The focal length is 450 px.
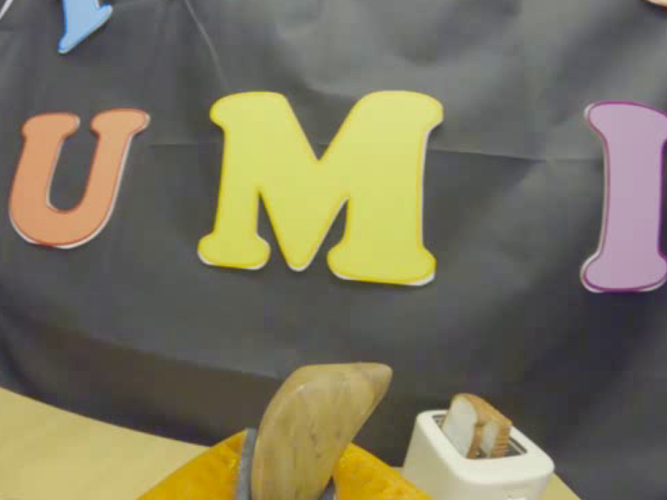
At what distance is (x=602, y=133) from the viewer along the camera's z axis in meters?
0.544

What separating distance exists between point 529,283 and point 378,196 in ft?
0.804

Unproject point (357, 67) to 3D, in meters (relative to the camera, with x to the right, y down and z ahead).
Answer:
(0.044, -0.312, 0.625)

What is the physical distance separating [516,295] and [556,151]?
232 mm

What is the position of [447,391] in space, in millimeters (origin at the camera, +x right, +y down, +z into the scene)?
(163, 218, 578)

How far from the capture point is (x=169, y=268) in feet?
2.177

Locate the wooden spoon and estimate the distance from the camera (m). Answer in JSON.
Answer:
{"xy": [311, 420], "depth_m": 0.098}

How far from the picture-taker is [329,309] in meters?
0.613

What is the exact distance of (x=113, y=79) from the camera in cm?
72.5

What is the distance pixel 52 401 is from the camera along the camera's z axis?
69.9cm

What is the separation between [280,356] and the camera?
620 mm

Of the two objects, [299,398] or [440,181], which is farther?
[440,181]

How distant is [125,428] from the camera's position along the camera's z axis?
2.082 ft

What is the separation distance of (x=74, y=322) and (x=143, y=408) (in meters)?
0.214

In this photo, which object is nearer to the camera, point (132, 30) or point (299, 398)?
point (299, 398)

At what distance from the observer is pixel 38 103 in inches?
30.03

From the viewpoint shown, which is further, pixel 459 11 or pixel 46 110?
pixel 46 110

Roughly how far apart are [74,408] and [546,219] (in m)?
0.871
